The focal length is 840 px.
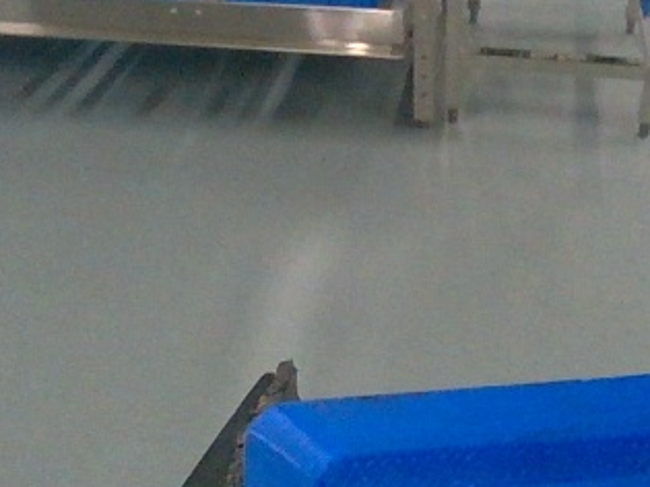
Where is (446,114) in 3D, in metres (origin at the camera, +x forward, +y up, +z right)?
(2.038, 0.318, 0.301)

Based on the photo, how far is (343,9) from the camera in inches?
67.68

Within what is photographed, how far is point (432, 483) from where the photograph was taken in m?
0.063

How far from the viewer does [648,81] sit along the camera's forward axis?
6.044 feet

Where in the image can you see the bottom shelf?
(73,11)

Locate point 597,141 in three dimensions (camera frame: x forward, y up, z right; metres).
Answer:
(1.930, 0.243, 0.647)

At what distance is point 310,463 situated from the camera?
0.214 ft

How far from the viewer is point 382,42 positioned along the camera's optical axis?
174.0cm

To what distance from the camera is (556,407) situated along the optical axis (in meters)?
0.066

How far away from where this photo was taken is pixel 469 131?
199.6cm

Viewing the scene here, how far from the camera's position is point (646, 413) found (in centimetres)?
6.5
